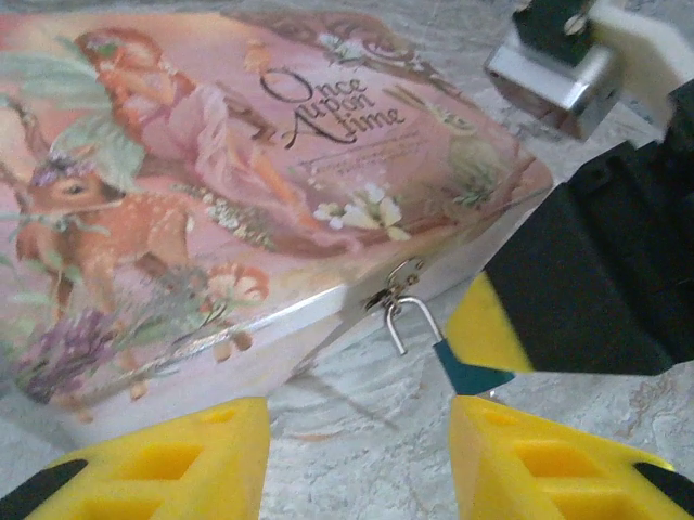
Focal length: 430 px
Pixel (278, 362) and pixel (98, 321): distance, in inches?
2.8 inches
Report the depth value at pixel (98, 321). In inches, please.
4.5 inches
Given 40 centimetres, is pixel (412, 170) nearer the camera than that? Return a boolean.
True
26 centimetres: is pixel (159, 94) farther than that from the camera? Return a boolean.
False
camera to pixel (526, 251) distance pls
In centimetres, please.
13.1 centimetres
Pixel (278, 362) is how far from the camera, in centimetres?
17.0 centimetres
